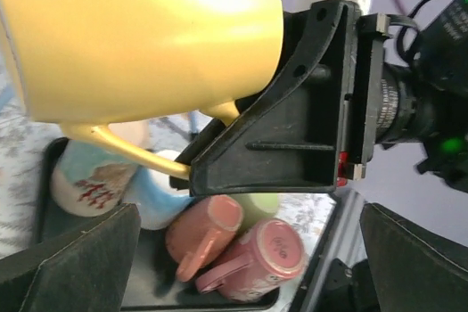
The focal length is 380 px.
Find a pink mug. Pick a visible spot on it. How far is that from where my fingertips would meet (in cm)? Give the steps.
Where the fingertips would meet: pixel (252, 206), depth: about 14.9 cm
Pink mug: pixel (265, 258), depth: about 47.9 cm
Ahead = object depth - fingertip depth = 47.9 - 14.9 = 33.0 cm
Right of the fingertips: about 1.1 cm
Down from the fingertips: about 10.7 cm
Straight-line distance = sqrt(ahead^2 + right^2 + down^2) = sqrt(33.0^2 + 1.1^2 + 10.7^2) = 34.7 cm
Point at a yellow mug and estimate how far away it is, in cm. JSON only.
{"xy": [136, 22], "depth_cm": 13.1}
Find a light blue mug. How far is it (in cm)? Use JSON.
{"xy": [160, 201], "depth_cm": 49.1}
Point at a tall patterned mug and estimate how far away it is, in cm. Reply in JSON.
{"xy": [91, 174], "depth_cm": 43.8}
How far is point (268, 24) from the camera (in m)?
0.158
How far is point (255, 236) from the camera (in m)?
0.492
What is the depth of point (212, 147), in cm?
18.3
